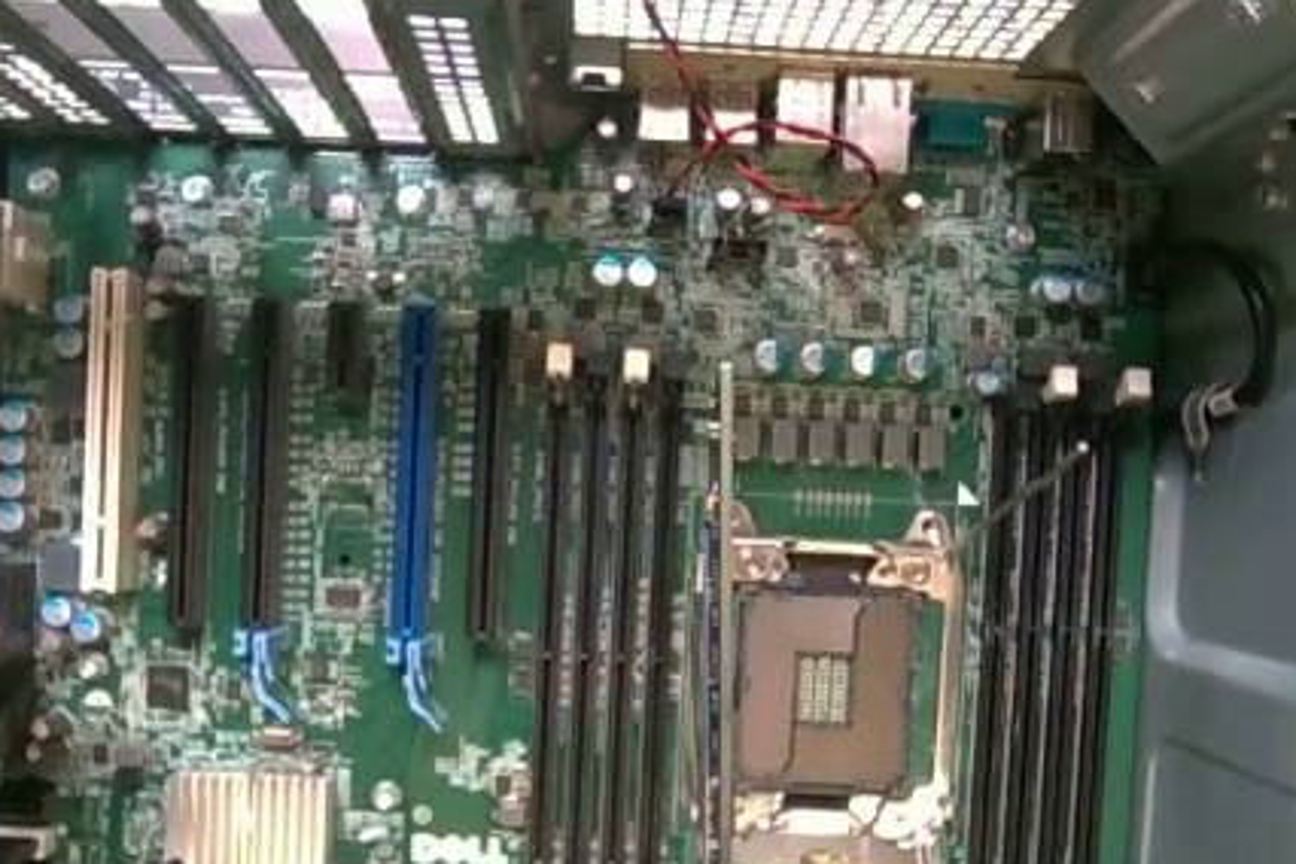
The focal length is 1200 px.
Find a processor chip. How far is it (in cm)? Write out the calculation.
Location: (822, 658)
Endpoints: (825, 594), (825, 801)
Apparent size = 801 - 594 = 207 px
Actual size ≈ 5.8 cm
Distance from the camera = focal length · actual size / apparent size = 1200 · 5.8 / 207 = 33.6 cm
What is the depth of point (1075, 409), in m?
0.326
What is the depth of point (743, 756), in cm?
33.5
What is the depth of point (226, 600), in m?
0.332
